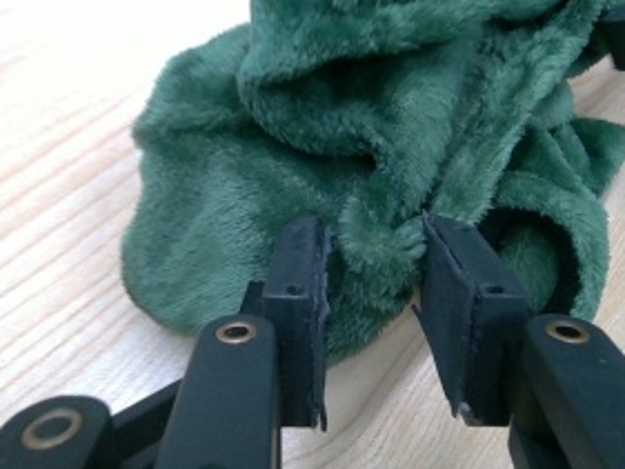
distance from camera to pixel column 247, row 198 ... 121 mm
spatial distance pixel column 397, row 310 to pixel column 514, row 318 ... 32 mm
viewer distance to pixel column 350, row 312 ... 103 mm
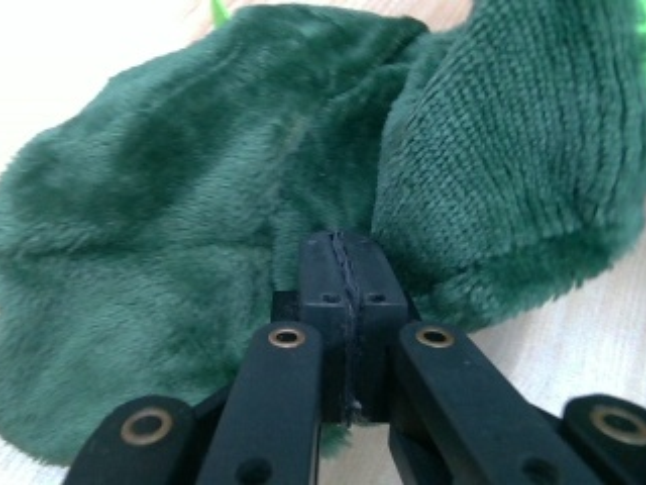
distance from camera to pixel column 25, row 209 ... 107 mm
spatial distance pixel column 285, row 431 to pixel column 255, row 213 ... 80 mm
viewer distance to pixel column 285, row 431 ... 53 mm
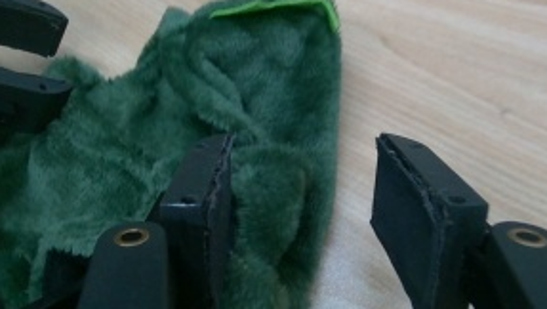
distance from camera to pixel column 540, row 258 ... 63 mm
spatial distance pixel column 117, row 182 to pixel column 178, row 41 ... 55 mm
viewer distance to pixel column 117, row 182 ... 136 mm
